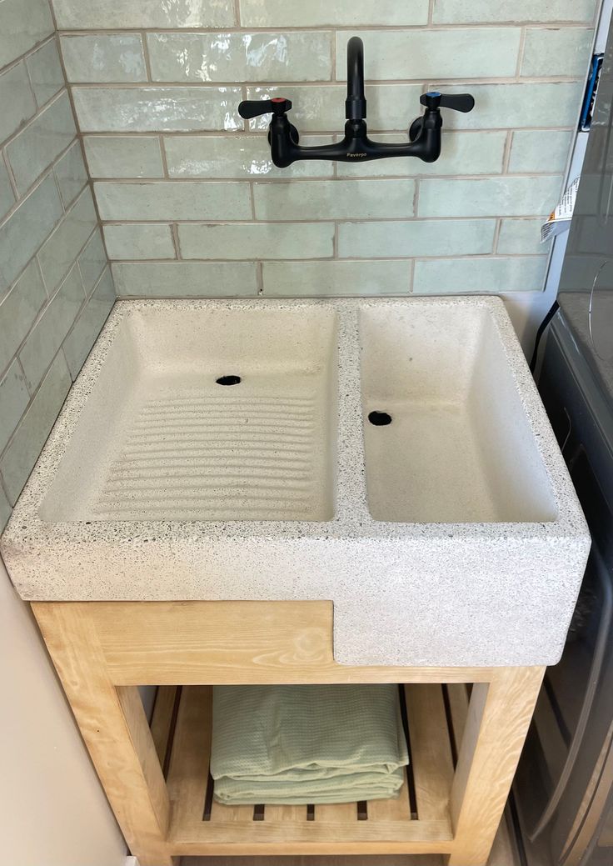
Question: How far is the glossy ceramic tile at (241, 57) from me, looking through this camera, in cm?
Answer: roughly 152.4 cm

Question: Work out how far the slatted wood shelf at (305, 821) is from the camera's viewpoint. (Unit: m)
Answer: roughly 1.726 m

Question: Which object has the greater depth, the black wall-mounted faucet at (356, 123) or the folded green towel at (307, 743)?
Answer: the folded green towel

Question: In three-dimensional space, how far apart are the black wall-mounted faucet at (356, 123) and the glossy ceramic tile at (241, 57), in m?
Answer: roughly 0.193 m

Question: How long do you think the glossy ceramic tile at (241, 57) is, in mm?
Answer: roughly 256 mm

